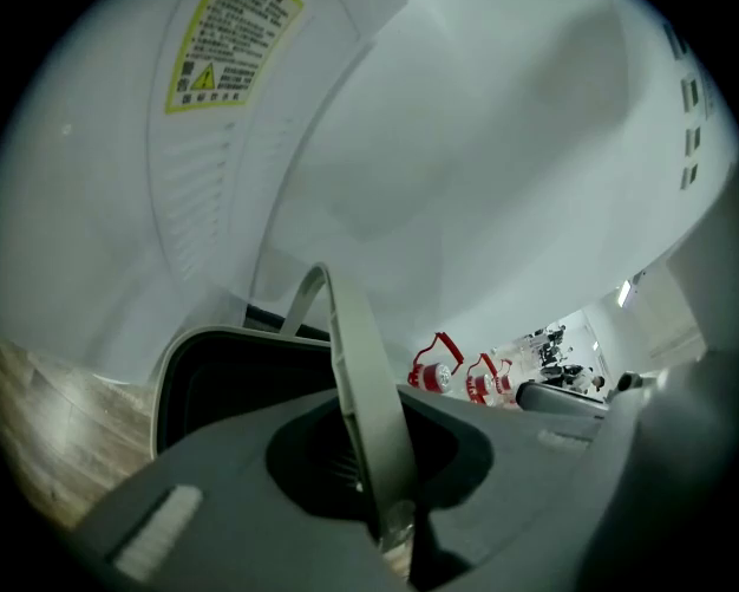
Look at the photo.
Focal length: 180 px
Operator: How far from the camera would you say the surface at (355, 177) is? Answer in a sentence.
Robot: That's 22.8 centimetres.
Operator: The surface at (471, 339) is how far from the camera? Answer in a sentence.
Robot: The depth is 64.3 centimetres.
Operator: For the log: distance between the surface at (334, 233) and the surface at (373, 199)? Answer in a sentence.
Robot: The distance is about 9.4 centimetres.
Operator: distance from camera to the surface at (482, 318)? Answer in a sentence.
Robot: The depth is 51.5 centimetres.
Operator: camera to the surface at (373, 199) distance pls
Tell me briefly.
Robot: 25.4 centimetres.
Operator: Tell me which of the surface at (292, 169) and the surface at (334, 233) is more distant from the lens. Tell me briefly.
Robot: Probably the surface at (334, 233).
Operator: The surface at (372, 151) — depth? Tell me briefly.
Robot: 19.8 centimetres or so.
